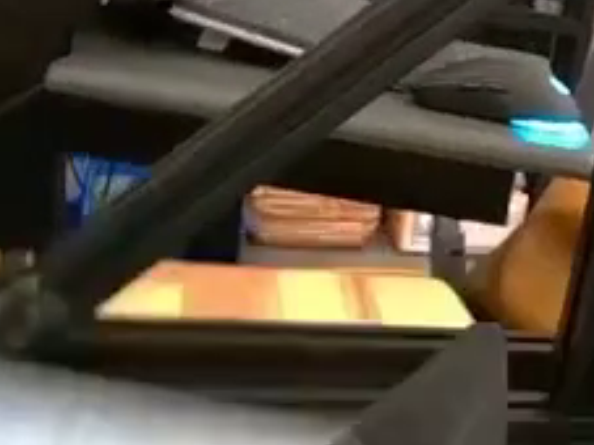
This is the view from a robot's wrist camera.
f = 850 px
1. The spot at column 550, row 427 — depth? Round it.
30 centimetres
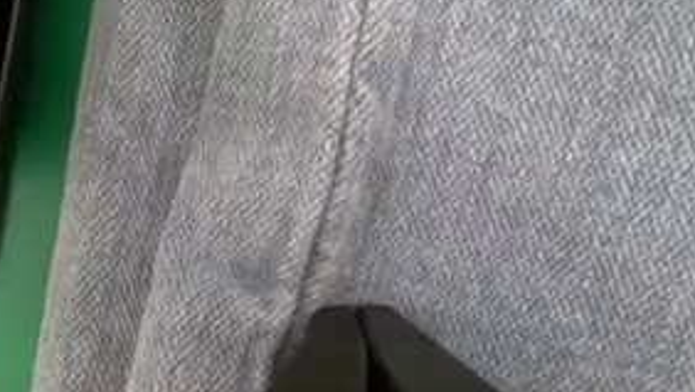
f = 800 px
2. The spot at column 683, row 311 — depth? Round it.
11 centimetres
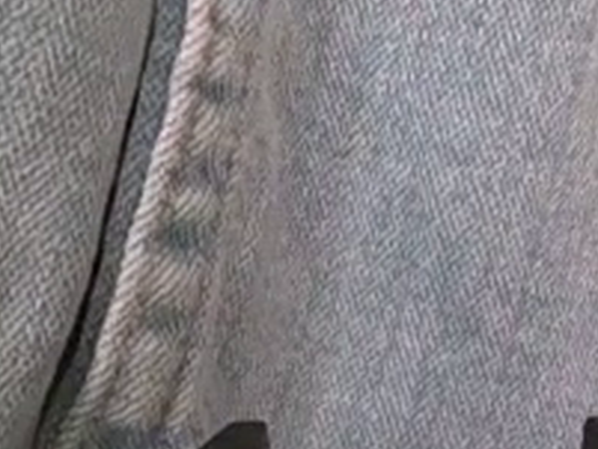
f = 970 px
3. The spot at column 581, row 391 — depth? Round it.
13 centimetres
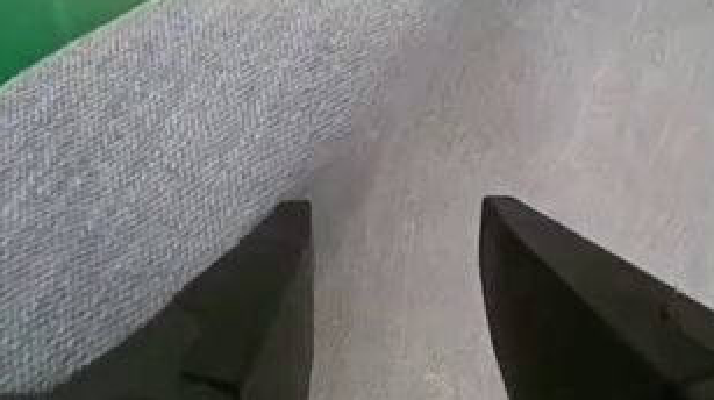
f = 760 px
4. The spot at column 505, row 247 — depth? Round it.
10 centimetres
